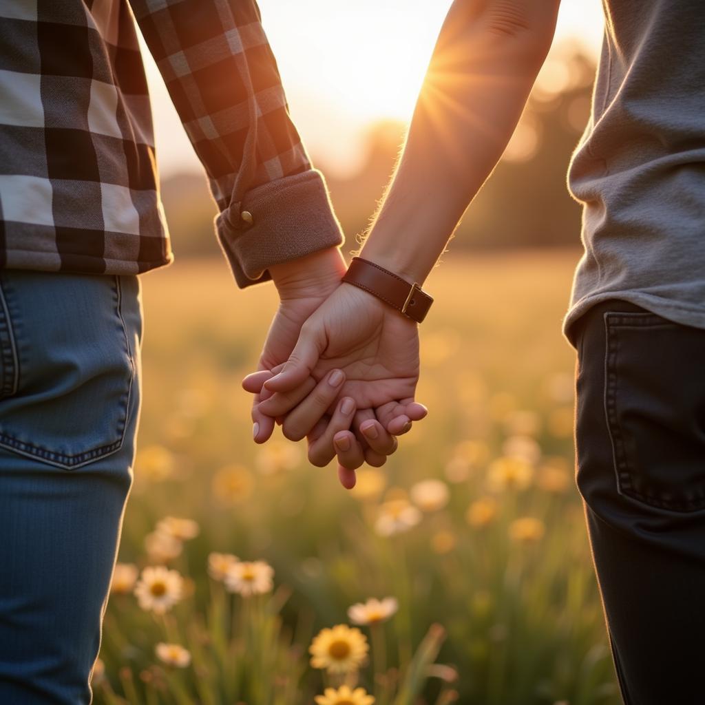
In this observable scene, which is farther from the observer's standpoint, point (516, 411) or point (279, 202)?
point (516, 411)

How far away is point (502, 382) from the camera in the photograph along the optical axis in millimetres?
4707

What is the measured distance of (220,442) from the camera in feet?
11.1

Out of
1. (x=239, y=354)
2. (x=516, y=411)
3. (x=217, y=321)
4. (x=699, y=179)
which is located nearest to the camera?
(x=699, y=179)

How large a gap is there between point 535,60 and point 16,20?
2.30 feet

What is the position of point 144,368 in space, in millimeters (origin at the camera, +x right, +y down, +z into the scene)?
(-1505, 117, 5641)

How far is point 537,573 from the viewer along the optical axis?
81.7 inches

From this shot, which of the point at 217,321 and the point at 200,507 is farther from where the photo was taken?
the point at 217,321

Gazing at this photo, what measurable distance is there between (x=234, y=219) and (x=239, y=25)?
277mm

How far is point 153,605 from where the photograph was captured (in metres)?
1.66

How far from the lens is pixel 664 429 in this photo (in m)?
0.82

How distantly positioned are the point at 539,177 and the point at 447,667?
115ft

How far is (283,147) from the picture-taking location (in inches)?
46.3

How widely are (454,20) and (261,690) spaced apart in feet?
4.16

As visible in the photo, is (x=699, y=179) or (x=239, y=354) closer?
(x=699, y=179)

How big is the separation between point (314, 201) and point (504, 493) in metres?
1.48

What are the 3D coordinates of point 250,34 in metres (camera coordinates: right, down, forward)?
(-0.15, -0.46, 1.13)

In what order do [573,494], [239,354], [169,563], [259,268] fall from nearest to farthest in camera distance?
1. [259,268]
2. [169,563]
3. [573,494]
4. [239,354]

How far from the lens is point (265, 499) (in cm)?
274

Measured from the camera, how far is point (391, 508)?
2.12 metres

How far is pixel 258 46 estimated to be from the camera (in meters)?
1.14

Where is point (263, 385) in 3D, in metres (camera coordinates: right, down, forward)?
(-0.15, 0.05, 1.27)

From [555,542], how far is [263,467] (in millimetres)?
1151
